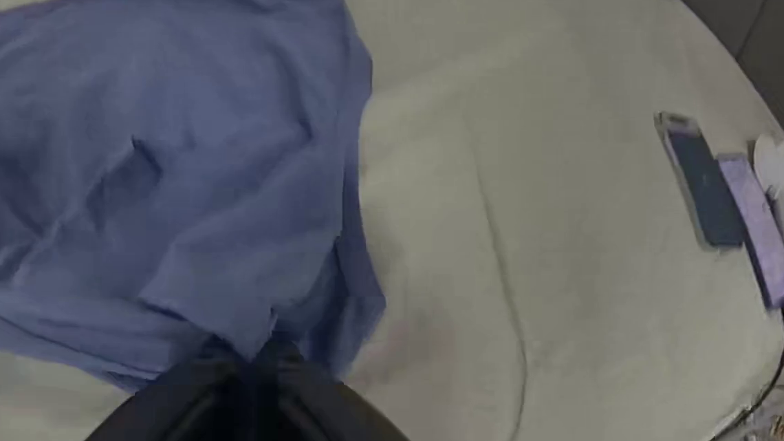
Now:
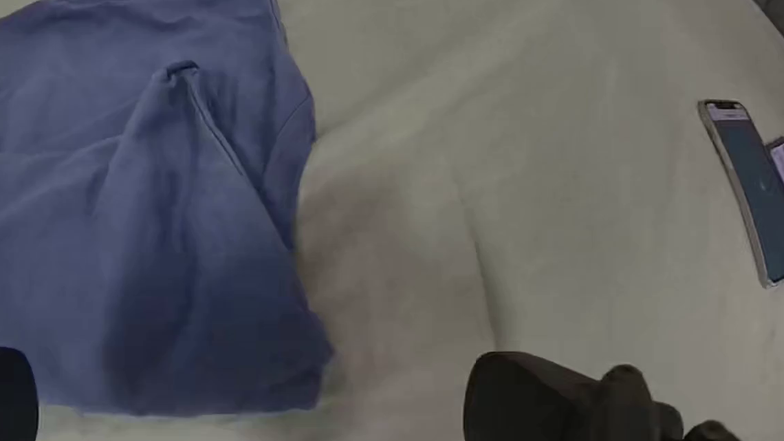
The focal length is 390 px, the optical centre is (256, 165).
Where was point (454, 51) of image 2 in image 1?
[471, 53]
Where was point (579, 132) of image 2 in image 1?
[554, 115]
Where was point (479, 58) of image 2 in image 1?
[488, 59]
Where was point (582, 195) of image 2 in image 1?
[552, 151]
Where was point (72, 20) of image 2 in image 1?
out of view
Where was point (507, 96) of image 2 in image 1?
[505, 86]
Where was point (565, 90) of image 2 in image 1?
[548, 88]
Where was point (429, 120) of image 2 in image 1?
[450, 92]
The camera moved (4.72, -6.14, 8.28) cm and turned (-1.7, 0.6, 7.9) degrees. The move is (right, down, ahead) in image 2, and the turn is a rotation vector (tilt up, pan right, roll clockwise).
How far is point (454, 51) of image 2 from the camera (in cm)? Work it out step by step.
Match in image 1: (471, 53)
Lens distortion: too large to triangulate
Depth by eye ≈ 21.8 cm
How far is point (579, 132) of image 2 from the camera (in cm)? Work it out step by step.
Match in image 1: (554, 115)
Lens distortion: too large to triangulate
Depth by eye ≈ 17.0 cm
